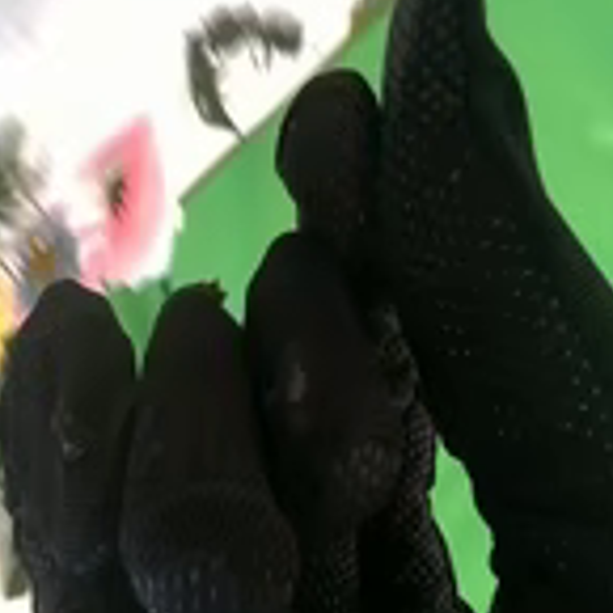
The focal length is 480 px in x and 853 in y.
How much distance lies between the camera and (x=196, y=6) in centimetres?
17.8

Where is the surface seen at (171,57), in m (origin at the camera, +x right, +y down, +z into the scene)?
(-0.056, -0.058, 0.196)

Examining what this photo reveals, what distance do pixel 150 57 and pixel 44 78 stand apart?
0.048m

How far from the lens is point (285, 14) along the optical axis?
0.261 m

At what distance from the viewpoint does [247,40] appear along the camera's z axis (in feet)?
0.803

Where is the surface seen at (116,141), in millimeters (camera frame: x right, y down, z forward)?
(-90, -44, 222)

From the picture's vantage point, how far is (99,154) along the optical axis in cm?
21.7

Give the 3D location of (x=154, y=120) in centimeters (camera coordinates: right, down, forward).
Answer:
(-7.7, -5.3, 23.7)

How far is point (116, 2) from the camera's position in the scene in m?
0.141

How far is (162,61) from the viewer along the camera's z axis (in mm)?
193

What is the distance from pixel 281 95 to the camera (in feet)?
1.444

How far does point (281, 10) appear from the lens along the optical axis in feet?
0.824

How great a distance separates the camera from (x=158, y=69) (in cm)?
19.7
